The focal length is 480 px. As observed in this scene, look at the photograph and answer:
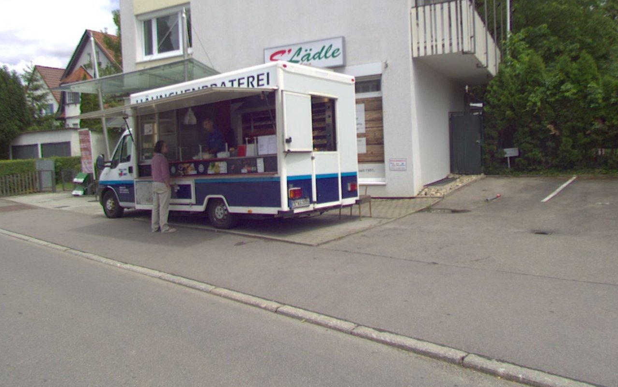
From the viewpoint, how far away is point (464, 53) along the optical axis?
11.7m

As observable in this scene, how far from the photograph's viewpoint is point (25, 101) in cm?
2571

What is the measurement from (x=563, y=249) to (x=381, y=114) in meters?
6.77

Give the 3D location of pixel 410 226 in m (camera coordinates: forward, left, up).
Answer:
(8.86, -1.84, -0.56)

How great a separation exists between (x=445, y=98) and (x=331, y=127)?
8.21 meters

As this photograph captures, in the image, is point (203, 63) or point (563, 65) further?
point (563, 65)

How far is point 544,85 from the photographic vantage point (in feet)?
46.8

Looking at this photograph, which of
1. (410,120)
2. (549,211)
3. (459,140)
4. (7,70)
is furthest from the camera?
(7,70)

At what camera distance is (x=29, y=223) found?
1159 cm

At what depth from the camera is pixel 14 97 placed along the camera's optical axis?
24.9 metres

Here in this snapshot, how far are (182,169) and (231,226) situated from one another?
1.61 meters

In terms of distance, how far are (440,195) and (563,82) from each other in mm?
5439

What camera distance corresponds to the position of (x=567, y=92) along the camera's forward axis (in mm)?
13840

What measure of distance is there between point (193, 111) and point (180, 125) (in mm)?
453

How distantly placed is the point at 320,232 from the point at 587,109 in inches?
383

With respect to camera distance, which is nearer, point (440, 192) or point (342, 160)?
point (342, 160)

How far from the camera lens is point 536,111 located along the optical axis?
1453cm

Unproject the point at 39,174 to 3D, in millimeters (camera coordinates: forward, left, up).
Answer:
(19037, 10786, 752)

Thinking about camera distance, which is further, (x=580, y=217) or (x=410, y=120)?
(x=410, y=120)

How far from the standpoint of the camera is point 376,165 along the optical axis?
41.8ft

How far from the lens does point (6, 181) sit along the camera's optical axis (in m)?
18.3

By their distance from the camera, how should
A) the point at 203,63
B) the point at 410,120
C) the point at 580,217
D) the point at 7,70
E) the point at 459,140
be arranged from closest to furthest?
the point at 580,217 < the point at 410,120 < the point at 203,63 < the point at 459,140 < the point at 7,70

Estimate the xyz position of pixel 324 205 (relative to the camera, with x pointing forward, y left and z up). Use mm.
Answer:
(8442, -260, -194)
